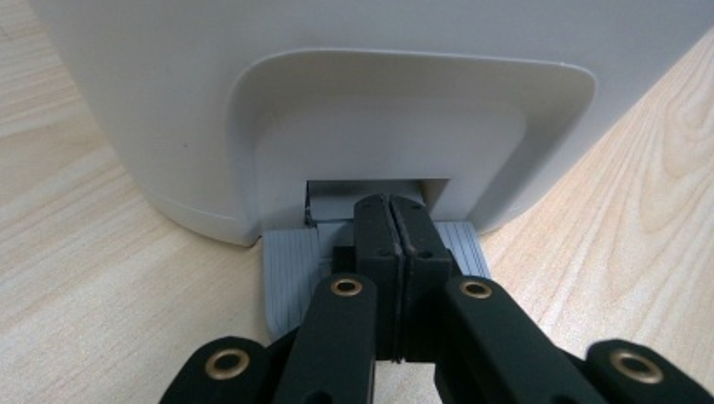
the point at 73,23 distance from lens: 6.3 cm
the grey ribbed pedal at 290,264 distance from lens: 9.3 cm
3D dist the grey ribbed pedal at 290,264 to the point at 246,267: 3.1 cm
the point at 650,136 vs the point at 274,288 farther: the point at 650,136
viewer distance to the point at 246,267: 11.8 cm
